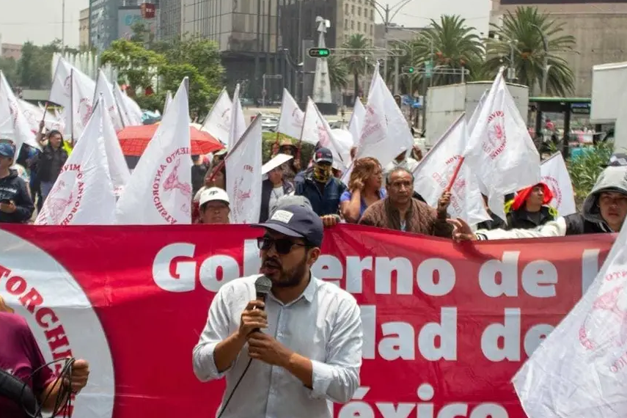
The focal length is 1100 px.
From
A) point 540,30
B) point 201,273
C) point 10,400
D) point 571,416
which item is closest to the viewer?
point 10,400

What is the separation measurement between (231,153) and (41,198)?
31.2 ft

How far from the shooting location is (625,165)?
7097 mm

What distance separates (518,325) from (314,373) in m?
1.74

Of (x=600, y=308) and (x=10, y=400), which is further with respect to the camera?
(x=600, y=308)

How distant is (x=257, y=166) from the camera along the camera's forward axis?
9320 millimetres

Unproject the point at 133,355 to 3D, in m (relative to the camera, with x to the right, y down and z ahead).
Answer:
(-0.81, 0.66, 4.88)

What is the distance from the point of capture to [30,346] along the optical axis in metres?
3.36

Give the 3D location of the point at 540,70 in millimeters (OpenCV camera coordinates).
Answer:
(14026, -8522, 68312)

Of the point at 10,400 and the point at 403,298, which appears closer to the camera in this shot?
the point at 10,400

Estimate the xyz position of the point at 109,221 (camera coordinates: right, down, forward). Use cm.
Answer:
(-142, 9, 762)

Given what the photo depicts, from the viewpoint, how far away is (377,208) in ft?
21.5

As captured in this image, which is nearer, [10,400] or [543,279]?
[10,400]

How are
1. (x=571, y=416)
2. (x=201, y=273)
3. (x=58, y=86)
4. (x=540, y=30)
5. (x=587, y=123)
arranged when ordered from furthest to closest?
(x=540, y=30), (x=587, y=123), (x=58, y=86), (x=201, y=273), (x=571, y=416)

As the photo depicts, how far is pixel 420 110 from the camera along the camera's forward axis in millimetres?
79995

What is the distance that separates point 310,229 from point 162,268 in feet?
5.03

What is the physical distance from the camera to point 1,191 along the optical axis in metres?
10.5

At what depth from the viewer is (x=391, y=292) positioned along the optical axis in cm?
501

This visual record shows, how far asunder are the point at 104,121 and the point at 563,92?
6663 cm

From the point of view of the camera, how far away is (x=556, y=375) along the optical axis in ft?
13.9

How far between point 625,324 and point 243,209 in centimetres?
537

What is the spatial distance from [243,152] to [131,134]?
795cm

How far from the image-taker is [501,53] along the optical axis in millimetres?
70747
